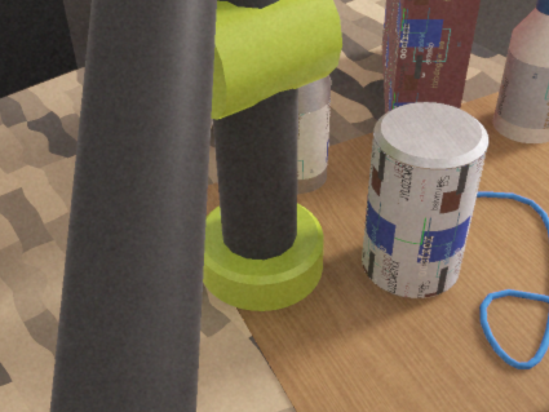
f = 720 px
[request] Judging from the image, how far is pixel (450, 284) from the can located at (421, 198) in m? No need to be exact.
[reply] 0.09
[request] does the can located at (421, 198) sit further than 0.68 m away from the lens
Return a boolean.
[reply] false
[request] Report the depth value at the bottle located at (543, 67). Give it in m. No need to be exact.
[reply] 0.60
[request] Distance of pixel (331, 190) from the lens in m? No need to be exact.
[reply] 0.60
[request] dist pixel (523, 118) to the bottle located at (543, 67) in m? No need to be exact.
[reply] 0.05
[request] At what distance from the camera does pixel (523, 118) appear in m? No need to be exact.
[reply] 0.63
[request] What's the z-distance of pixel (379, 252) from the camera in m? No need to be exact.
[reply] 0.50
